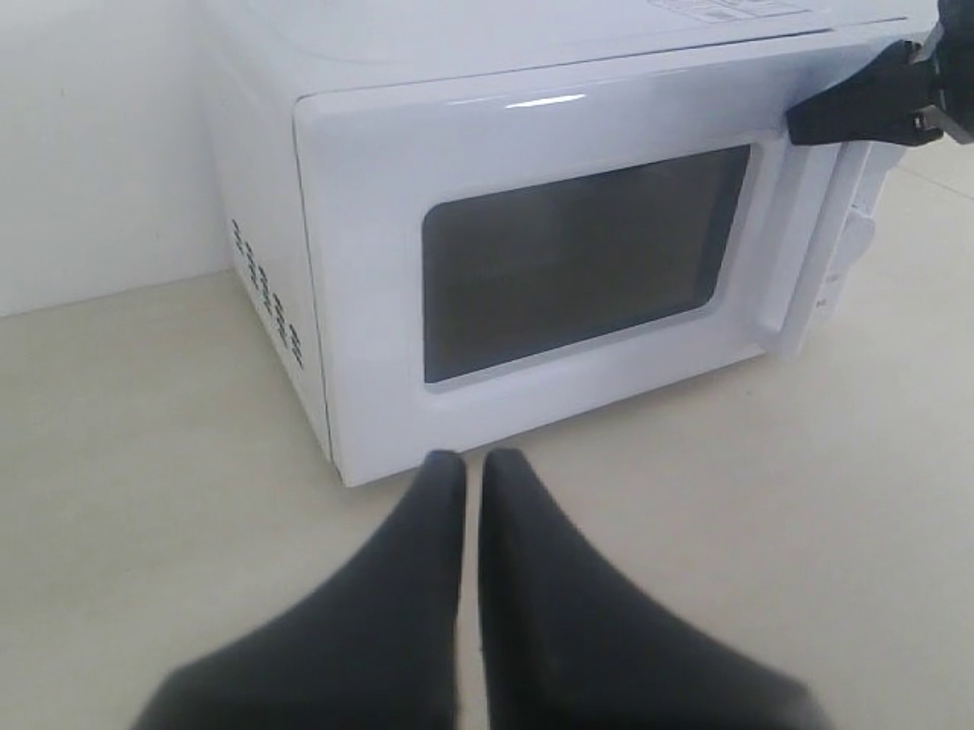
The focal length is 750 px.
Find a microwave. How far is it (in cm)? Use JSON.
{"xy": [382, 228], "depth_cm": 35.4}
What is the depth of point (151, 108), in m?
0.552
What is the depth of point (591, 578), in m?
0.078
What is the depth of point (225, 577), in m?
0.410
